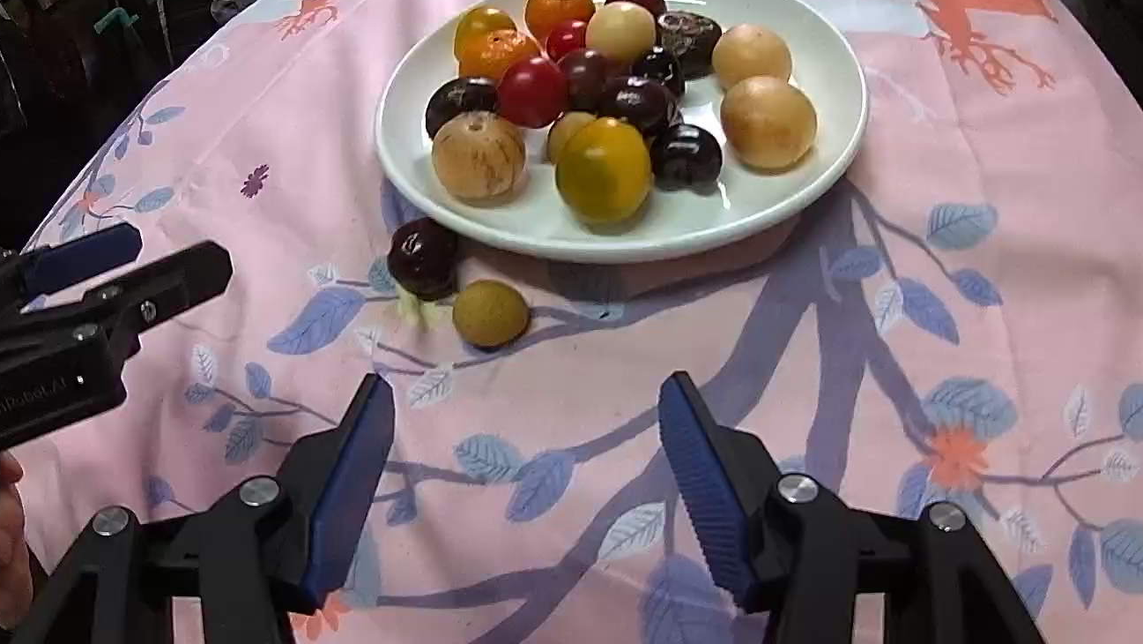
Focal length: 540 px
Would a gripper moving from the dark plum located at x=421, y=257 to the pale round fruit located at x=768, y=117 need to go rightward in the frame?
yes
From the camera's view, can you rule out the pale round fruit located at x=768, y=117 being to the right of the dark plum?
no
